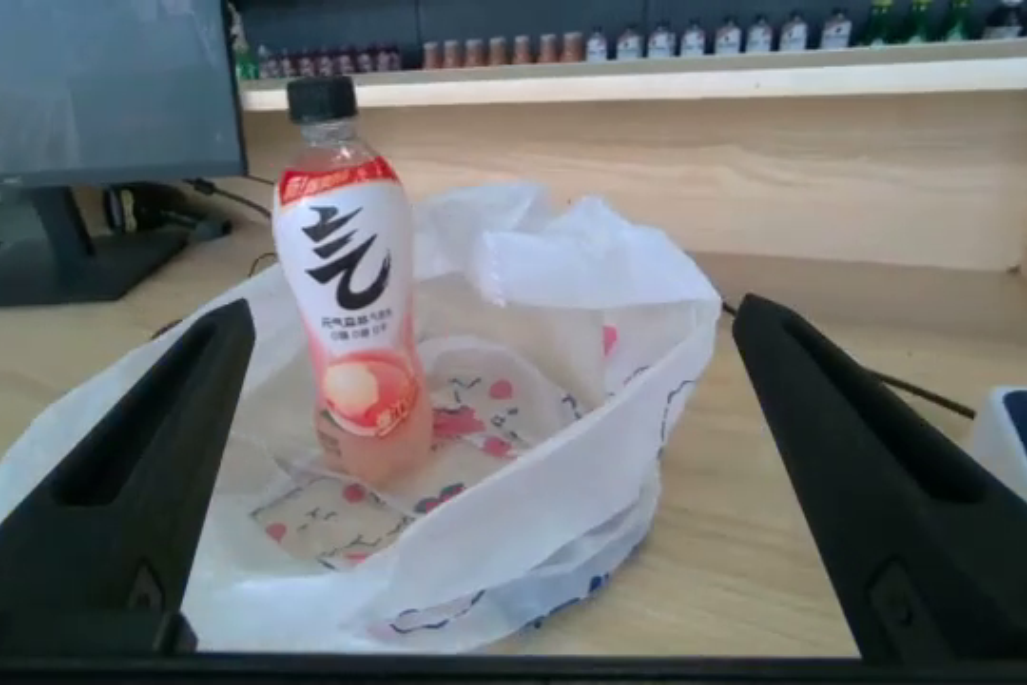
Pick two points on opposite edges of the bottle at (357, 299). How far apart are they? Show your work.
Physical span ≈ 20.0 cm
Opposite edges: (313, 79), (393, 478)
Apparent span = √((393 − 313)² + (478 − 79)²) = 407 px
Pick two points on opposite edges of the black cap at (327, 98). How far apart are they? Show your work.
Physical span ≈ 2.7 cm
Opposite edges: (290, 102), (354, 96)
Apparent span = √((354 − 290)² + (102 − 96)²) = 64 px
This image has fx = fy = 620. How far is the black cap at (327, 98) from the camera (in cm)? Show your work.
Depth = focal length × physical span ÷ apparent span = 620 × 2.7 ÷ 64 = 26.2 cm
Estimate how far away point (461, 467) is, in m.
0.339
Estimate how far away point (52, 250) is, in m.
0.732
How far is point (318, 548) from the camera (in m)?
0.293
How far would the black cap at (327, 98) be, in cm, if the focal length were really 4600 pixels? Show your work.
Depth = focal length × physical span ÷ apparent span = 4600 × 2.7 ÷ 64 = 194.1 cm
